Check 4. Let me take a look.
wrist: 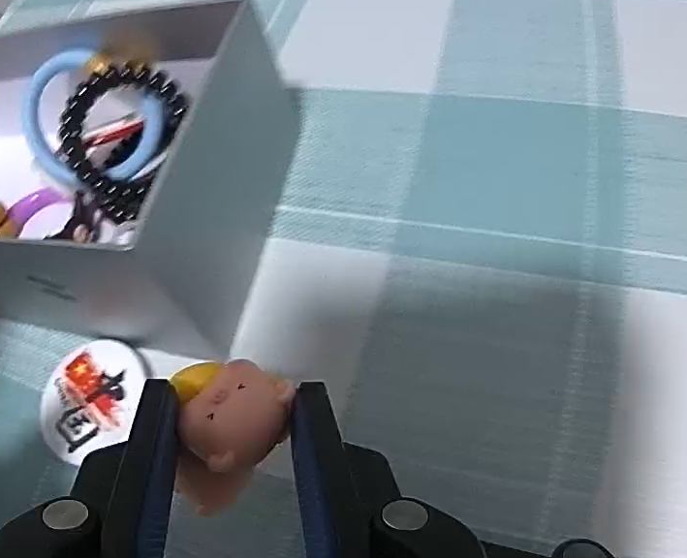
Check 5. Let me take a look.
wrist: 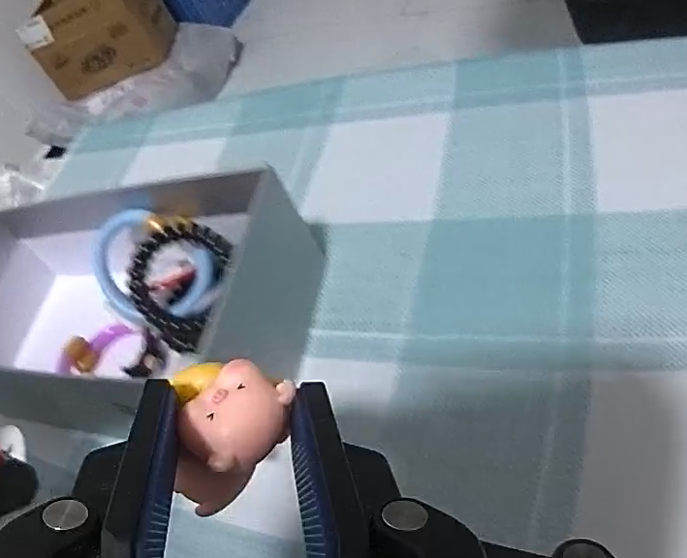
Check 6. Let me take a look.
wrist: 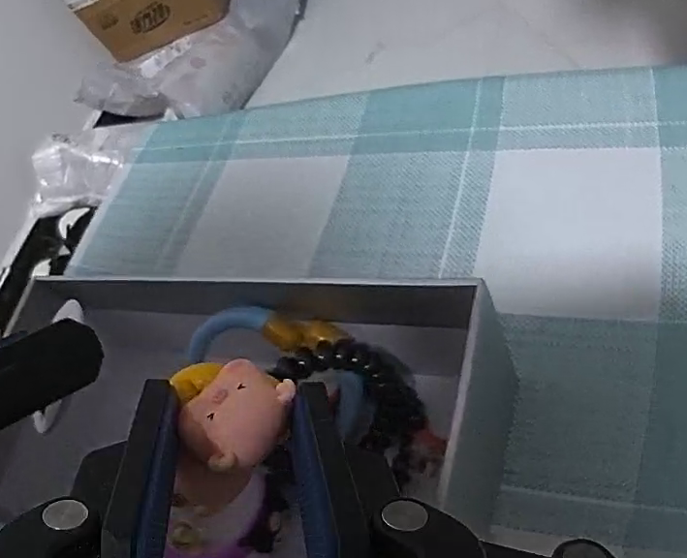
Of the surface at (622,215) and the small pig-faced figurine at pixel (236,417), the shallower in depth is the small pig-faced figurine at pixel (236,417).
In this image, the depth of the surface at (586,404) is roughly 7 in.
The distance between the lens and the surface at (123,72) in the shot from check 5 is 44 in.
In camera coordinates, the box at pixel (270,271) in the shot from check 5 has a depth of 9 in.
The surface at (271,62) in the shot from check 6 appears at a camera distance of 43 in.
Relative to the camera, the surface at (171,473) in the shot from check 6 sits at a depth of 4 in.
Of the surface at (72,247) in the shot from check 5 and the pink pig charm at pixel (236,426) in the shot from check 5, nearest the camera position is the pink pig charm at pixel (236,426) in the shot from check 5.
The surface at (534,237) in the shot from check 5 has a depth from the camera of 9 in.
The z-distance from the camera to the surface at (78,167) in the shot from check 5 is 16 in.
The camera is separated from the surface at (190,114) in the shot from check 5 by 15 in.
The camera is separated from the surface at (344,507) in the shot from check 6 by 3 in.
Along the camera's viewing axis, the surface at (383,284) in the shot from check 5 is 10 in out.
